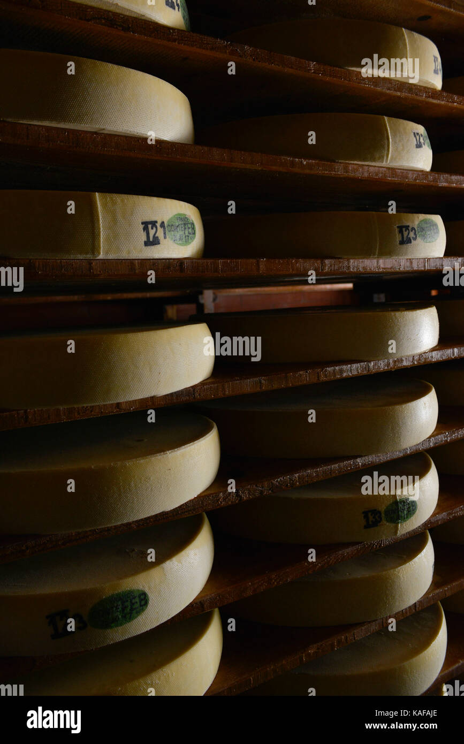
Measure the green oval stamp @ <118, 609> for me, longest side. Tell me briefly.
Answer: At full length, the green oval stamp @ <118, 609> measures close to 0.11 m.
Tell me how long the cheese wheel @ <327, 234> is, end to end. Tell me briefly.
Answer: Measured along its longest side, the cheese wheel @ <327, 234> is about 0.47 m.
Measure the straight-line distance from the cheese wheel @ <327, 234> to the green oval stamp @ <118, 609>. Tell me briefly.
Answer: distance from the cheese wheel @ <327, 234> to the green oval stamp @ <118, 609> is roughly 0.79 m
